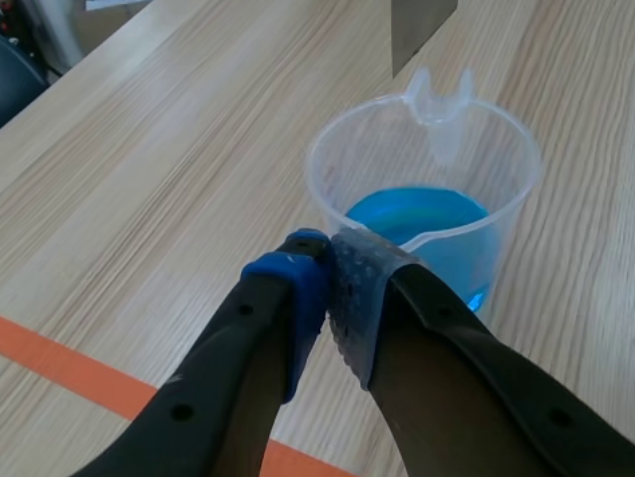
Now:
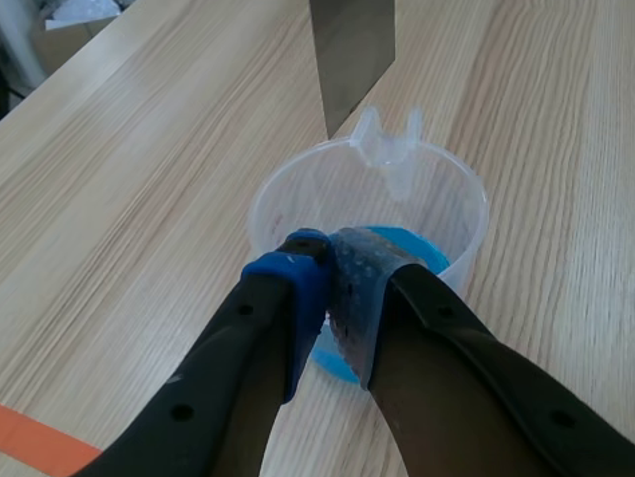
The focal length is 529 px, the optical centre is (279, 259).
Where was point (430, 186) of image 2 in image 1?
[480, 144]
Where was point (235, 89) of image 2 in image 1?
[281, 60]
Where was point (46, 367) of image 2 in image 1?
[97, 309]
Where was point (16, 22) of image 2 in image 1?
[58, 2]
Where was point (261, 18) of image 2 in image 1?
out of view
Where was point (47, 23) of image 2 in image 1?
[87, 3]
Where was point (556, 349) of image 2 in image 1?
[595, 310]
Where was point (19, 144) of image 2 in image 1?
[70, 106]
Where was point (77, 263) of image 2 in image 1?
[126, 216]
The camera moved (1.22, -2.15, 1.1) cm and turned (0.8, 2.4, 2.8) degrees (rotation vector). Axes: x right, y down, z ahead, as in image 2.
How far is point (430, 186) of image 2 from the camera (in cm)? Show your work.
Match in image 1: (480, 144)
Lens distortion: small
Without the rotation = (480, 144) rotated by (-0.8, -2.4, -2.8) degrees = (449, 144)
Parallax in y = 144 − 186 = -42 px
Pixels from centre = 144 − 259 = -115 px
Depth = (focal length × move down − pixels from centre × move ahead) ÷ parallax = (529 × (-2.15) − (-115) × 1.1) ÷ (-42) = (-1137.35 − (-126.5)) ÷ (-42) = -1010.85 ÷ (-42) = 24.1 cm
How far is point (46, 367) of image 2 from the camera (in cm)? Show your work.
Match in image 1: (97, 309)
Lens distortion: small
Without the rotation = (97, 309) rotated by (-0.8, -2.4, -2.8) degrees = (74, 327)
Parallax in y = 327 − 367 = -40 px
Pixels from centre = 327 − 259 = 68 px
Depth = (focal length × move down − pixels from centre × move ahead) ÷ parallax = (529 × (-2.15) − 68 × 1.1) ÷ (-40) = (-1137.35 − 74.8) ÷ (-40) = -1212.15 ÷ (-40) = 30.3 cm
